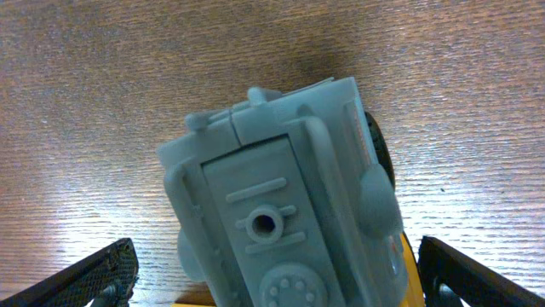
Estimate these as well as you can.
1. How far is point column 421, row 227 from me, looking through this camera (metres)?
Approx. 0.117 m.
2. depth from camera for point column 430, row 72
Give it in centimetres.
Approx. 10.5 cm.
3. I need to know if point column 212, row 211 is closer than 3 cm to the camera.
No.
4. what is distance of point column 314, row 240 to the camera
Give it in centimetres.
Approx. 6.9 cm.
